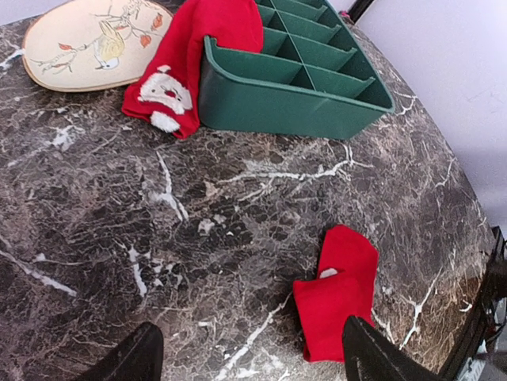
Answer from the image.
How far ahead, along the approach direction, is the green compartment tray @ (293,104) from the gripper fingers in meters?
0.196 m
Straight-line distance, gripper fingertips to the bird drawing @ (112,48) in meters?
0.320 m
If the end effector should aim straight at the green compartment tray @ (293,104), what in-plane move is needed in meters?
0.042 m right, then 0.060 m up
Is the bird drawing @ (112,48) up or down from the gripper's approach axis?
up
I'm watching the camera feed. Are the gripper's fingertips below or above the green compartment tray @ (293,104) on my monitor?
below
